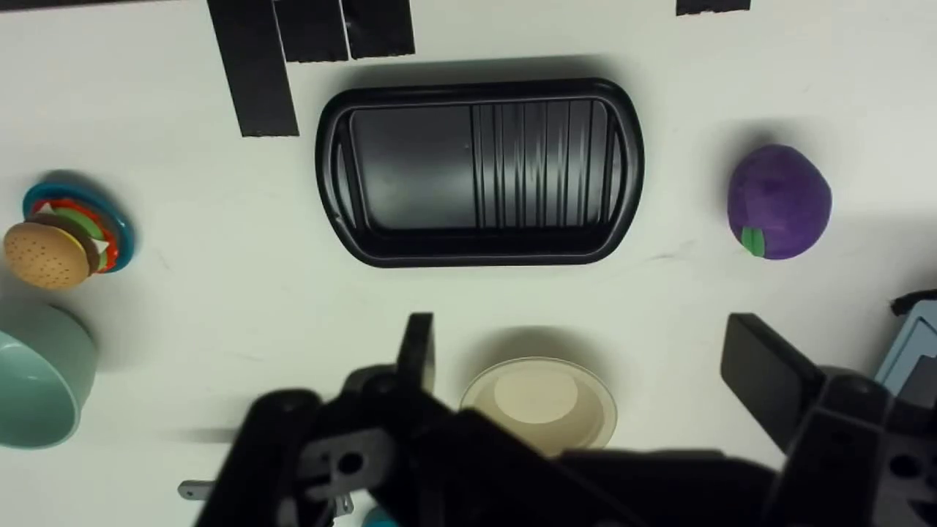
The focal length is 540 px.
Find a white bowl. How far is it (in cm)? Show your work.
Pixel: (537, 395)
Opposite edges: (488, 368), (610, 437)
Size in pixels = √((610 - 488)² + (437 - 368)²) = 140 px
Actual size ≈ 14.9 cm
Depth = focal length × actual size / size in pixels = 540 × 14.9 / 140 = 57.5 cm
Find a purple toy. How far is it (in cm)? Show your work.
Pixel: (780, 200)
Opposite edges: (737, 164), (816, 243)
Size in pixels = √((816 - 737)² + (243 - 164)²) = 112 px
Actual size ≈ 8.2 cm
Depth = focal length × actual size / size in pixels = 540 × 8.2 / 112 = 39.5 cm
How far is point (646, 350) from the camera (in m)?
0.542
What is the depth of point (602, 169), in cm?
44.3
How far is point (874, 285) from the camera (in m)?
0.486
